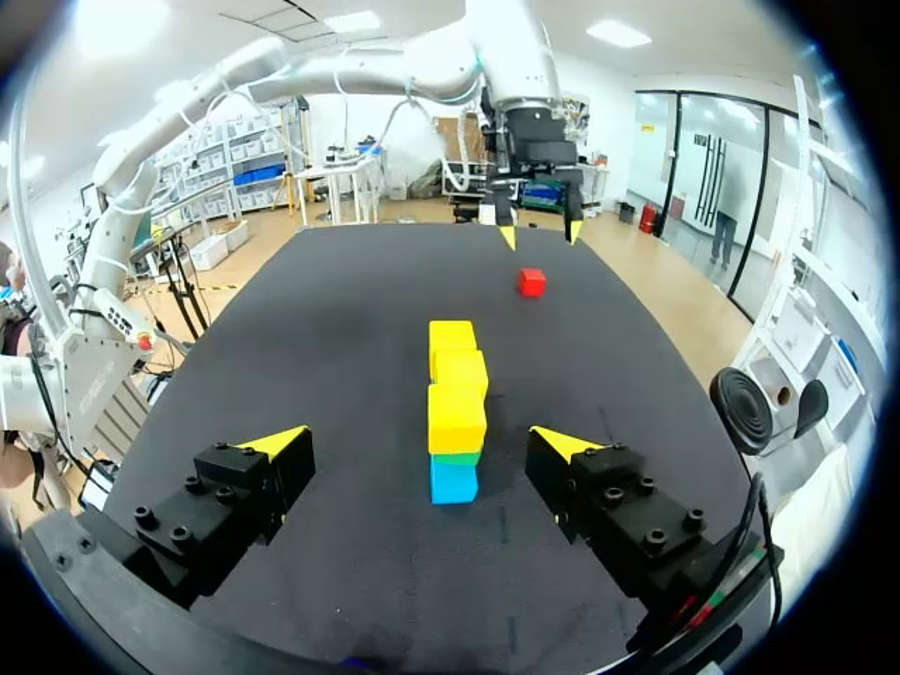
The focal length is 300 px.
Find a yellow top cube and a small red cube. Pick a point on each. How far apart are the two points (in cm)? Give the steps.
Yellow top cube: pixel (457, 366), depth ≈ 18.1 cm
Small red cube: pixel (532, 281), depth ≈ 40.3 cm
Offset in the image plane ≈ 15.5 cm
Depth offset = 40.3 − 18.1 = 22.2 cm
Distance = √(offset in the image plane² + depth offset²) = √(15.5² + 22.2²) = 27.1 cm
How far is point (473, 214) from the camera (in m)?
2.833
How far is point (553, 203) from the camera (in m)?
3.594
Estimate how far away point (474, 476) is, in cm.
17.5
